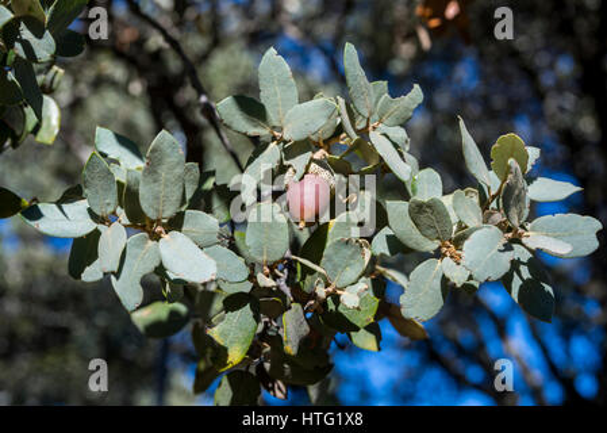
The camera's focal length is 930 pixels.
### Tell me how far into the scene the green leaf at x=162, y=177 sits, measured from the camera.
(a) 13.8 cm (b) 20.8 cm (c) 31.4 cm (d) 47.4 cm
c

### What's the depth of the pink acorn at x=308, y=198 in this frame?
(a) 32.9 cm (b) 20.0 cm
a

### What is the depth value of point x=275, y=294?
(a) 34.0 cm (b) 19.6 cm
a

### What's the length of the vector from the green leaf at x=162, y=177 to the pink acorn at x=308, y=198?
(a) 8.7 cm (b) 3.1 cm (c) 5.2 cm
c

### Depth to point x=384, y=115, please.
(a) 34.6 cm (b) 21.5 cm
a

